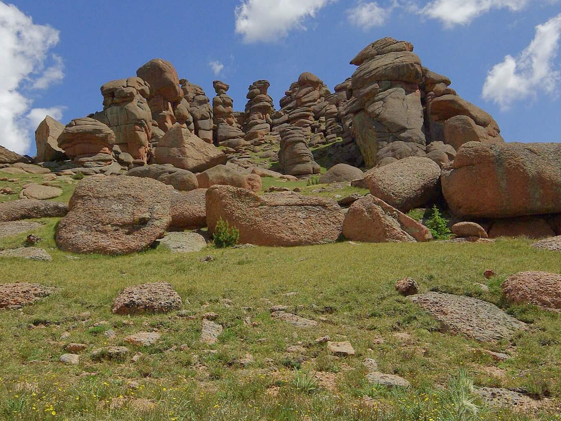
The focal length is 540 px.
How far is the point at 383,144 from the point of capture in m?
51.9

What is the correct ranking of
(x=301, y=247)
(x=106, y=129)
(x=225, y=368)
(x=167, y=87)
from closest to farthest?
1. (x=225, y=368)
2. (x=301, y=247)
3. (x=106, y=129)
4. (x=167, y=87)

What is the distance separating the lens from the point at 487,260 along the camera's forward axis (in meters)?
15.7

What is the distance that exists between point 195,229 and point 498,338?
1503 centimetres

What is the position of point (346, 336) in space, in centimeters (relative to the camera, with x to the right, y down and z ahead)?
(124, 241, 1059)

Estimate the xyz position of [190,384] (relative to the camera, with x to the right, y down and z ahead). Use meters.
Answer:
(-1.29, 2.48, 7.71)

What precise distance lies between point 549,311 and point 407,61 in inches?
1852

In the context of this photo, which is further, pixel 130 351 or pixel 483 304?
pixel 483 304

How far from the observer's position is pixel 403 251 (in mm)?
18294

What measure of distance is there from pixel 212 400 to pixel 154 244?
14687mm

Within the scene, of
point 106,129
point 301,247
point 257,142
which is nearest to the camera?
point 301,247

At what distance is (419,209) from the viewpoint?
1080 inches

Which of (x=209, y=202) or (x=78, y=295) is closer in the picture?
(x=78, y=295)

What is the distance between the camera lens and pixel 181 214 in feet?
77.1

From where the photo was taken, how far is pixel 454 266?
15.2 meters

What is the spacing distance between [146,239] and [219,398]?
1427 centimetres

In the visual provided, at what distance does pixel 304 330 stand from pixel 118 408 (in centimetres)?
479

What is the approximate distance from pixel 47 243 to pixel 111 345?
12191 millimetres

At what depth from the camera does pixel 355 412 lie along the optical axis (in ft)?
22.0

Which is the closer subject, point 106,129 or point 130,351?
point 130,351

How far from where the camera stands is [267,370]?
8768mm

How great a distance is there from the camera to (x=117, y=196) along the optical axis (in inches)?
843

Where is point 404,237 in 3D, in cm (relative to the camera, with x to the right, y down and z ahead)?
(482, 104, 2163)
